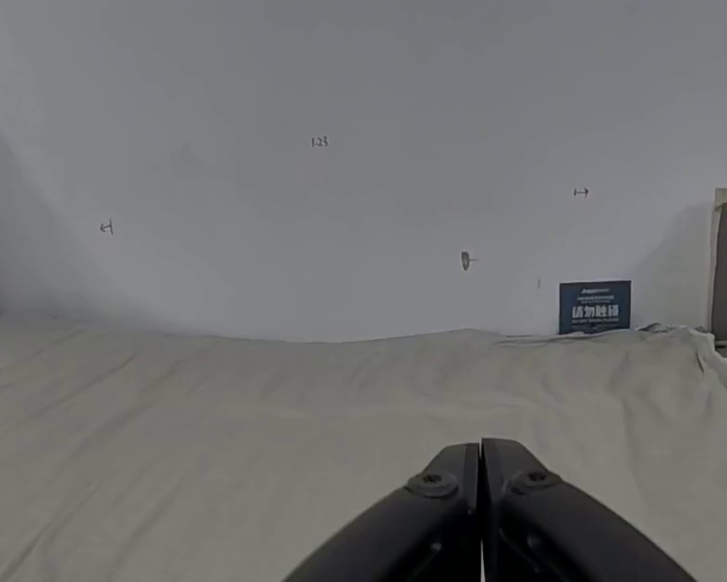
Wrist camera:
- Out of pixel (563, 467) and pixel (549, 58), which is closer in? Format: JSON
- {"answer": "pixel (563, 467)"}
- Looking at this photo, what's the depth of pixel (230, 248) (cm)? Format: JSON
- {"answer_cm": 131.9}
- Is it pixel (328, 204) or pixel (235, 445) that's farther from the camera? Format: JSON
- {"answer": "pixel (328, 204)"}
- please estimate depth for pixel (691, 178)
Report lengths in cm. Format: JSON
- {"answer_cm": 104.8}
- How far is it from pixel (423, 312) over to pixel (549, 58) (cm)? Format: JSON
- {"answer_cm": 66.9}
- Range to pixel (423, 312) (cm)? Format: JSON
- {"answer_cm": 125.8}
